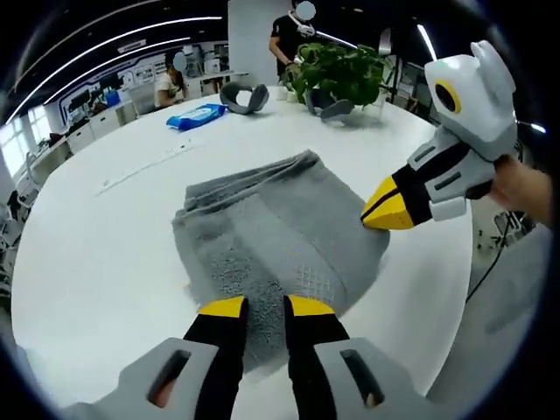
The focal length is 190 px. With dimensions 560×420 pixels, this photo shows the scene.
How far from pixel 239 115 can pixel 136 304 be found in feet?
1.798

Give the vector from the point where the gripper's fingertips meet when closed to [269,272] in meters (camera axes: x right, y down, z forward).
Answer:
(0.000, -0.006, 0.008)

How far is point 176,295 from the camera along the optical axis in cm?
15.2

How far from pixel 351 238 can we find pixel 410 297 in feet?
0.374

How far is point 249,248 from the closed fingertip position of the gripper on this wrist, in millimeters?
36

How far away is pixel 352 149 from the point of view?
37.8 centimetres

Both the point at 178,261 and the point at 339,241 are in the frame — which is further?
the point at 178,261

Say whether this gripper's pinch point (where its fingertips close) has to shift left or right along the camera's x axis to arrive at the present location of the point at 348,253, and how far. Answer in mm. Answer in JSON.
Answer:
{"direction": "right", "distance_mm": 66}

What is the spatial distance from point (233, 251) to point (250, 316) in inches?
2.17

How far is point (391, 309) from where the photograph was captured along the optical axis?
0.144 metres

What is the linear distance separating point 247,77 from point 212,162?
3.146 metres

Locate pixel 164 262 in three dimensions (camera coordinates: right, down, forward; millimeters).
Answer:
(-120, 56, 176)

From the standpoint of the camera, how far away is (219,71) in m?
2.535

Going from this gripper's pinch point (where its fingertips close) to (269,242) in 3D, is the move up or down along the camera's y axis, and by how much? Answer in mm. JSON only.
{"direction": "up", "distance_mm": 25}

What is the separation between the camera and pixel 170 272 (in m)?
0.169

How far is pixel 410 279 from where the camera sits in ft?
0.543

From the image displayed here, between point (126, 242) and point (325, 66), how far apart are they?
2.190ft

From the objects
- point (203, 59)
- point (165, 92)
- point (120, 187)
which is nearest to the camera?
point (120, 187)

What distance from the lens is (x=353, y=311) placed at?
14.7cm

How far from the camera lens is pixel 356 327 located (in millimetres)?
135

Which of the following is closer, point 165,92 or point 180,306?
point 180,306

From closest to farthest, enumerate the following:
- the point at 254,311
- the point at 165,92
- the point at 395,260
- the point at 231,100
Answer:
the point at 254,311 < the point at 395,260 < the point at 231,100 < the point at 165,92

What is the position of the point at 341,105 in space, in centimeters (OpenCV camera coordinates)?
(19.2, -29.9, 43.0)

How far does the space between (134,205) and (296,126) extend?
1.372 feet

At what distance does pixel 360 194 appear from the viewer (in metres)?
0.266

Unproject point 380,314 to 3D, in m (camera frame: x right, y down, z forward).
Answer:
(0.107, 0.102, 0.142)

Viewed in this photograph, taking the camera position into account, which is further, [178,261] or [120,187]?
[120,187]
